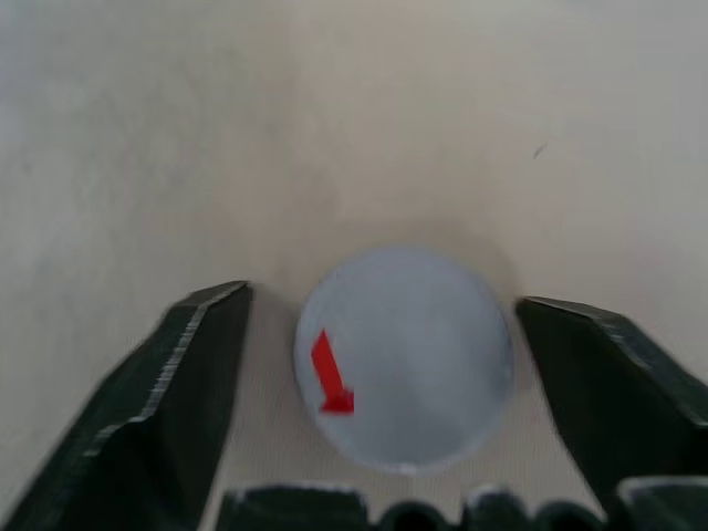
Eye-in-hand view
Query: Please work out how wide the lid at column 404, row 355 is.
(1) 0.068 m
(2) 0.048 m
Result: (2)
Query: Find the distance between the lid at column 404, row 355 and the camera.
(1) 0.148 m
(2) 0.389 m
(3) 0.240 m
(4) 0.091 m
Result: (4)
